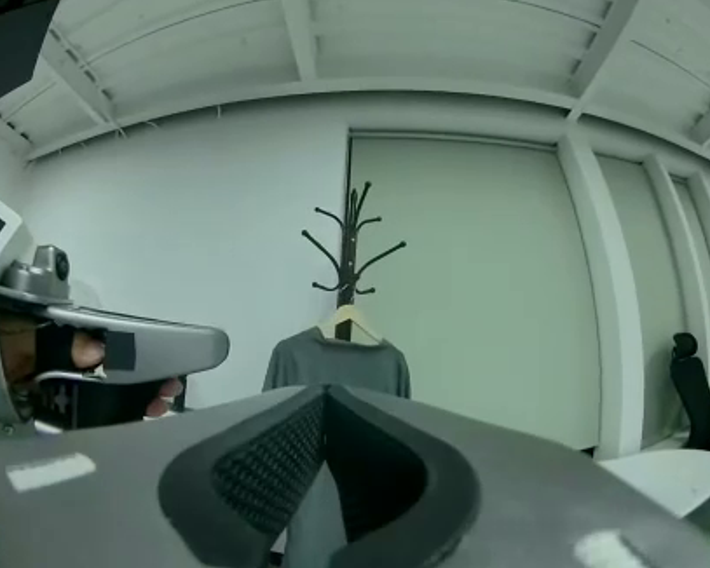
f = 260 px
Operator: From the viewpoint of this shot, is pixel (206, 129) under 3 metres away? Write 1 for yes and 0 for no.
Robot: 1
Operator: Between pixel (475, 143) and pixel (515, 291), what's closest to the camera?
Robot: pixel (515, 291)
Operator: What distance separates pixel (325, 136) from the camera, in meters?
Robot: 1.52
Operator: Give the depth of pixel (436, 201) relative to the camera. [meters]
Robot: 1.54
Operator: Depth to pixel (578, 176), please. [meters]
Robot: 1.42
Operator: Where along the depth axis is pixel (297, 107), counting from the camera, in meters?
Robot: 1.58
Operator: distance pixel (297, 107) and pixel (206, 129)
[meters]
Robot: 0.71
